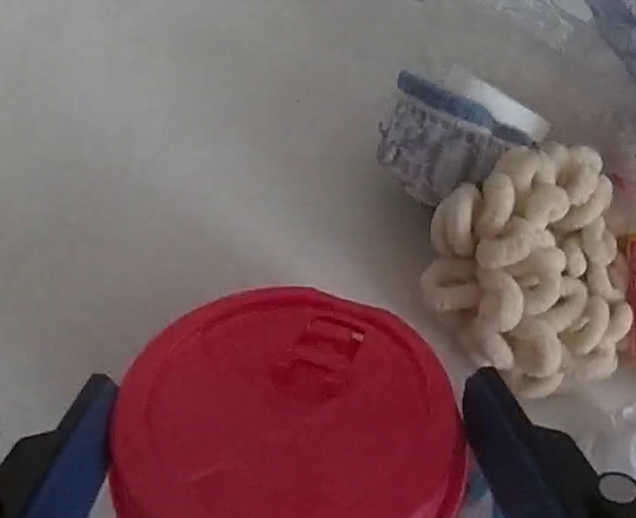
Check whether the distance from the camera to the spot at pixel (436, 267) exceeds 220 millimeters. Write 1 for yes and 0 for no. 0
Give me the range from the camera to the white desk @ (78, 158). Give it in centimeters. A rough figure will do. 18
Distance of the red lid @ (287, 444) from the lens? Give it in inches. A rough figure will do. 4
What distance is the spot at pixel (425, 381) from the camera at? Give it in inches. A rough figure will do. 5
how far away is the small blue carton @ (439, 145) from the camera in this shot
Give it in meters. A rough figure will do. 0.14
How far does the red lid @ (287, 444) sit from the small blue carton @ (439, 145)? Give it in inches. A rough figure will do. 3
